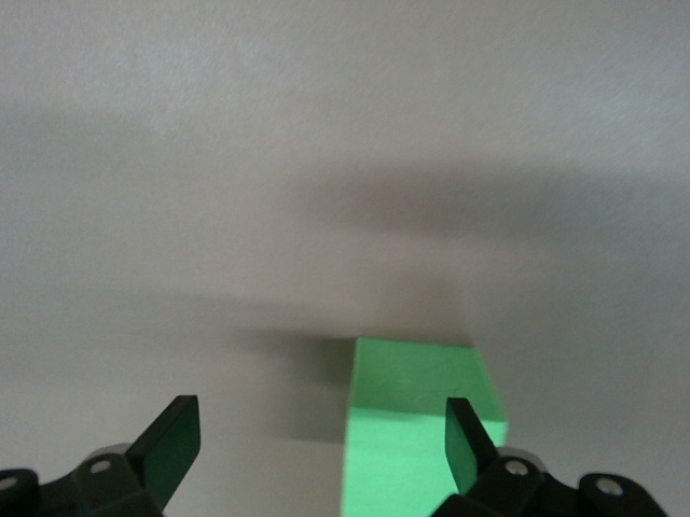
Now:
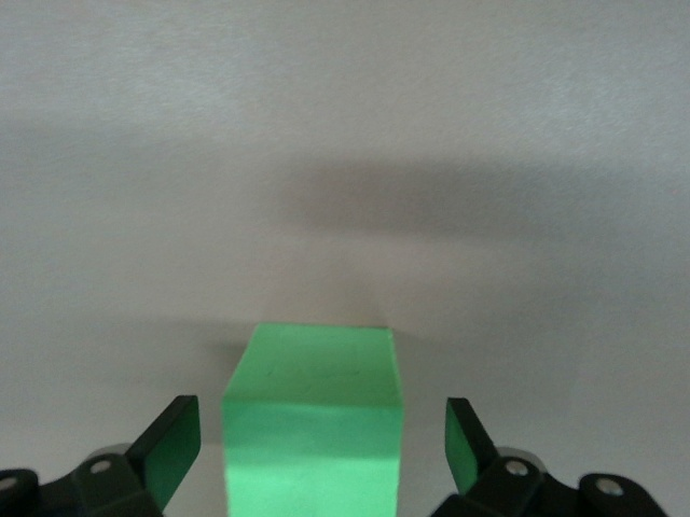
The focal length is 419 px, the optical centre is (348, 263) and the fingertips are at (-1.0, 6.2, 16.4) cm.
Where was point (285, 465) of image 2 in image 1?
[396, 465]
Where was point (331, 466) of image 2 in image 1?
[436, 468]
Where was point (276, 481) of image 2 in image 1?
[387, 479]
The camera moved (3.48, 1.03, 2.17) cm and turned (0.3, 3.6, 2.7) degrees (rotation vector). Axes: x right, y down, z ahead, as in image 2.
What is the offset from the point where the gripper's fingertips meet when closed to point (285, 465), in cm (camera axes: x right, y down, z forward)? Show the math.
Match in image 1: (396, 465)
Lens distortion: small
Without the rotation = (396, 465) rotated by (-0.3, -3.6, -2.7) degrees = (379, 465)
Shift in x = 379 - 285 = 94 px
Pixels from centre = 379 - 348 = 31 px
Depth = (focal length · move right - pixels from centre · move ahead) / shift = (419 · 3.48 - 31 · 2.17) / 94 = (1458.12 - 67.27) / 94 = 1390.85 / 94 = 14.8 cm
Right of the camera = (x - centre x) · depth / focal length = (285 - 348) · 14.8 / 419 = -2.2 cm
Down from the camera = (y - centre y) · depth / focal length = (465 - 263) · 14.8 / 419 = 7.1 cm
Offset = (right, down, depth) - fingertips = (-2.2, 7.1, 14.8) - (-1.0, 6.2, 16.4) = (-1.2, 0.9, -1.6) cm
Between the fingers? yes
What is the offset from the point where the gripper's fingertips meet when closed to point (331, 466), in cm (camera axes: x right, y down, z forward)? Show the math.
Match in image 1: (436, 468)
Lens distortion: small
Without the rotation = (436, 468) rotated by (-0.3, -3.6, -2.7) degrees = (419, 465)
Shift in x = 419 - 331 = 88 px
Pixels from centre = 419 - 348 = 71 px
Depth = (focal length · move right - pixels from centre · move ahead) / shift = (419 · 3.48 - 71 · 2.17) / 88 = (1458.12 - 154.07) / 88 = 1304.05 / 88 = 14.8 cm
Right of the camera = (x - centre x) · depth / focal length = (331 - 348) · 14.8 / 419 = -0.6 cm
Down from the camera = (y - centre y) · depth / focal length = (466 - 263) · 14.8 / 419 = 7.2 cm
Offset = (right, down, depth) - fingertips = (-0.6, 7.2, 14.8) - (-1.0, 6.2, 16.4) = (0.4, 1.0, -1.6) cm
Between the fingers? yes
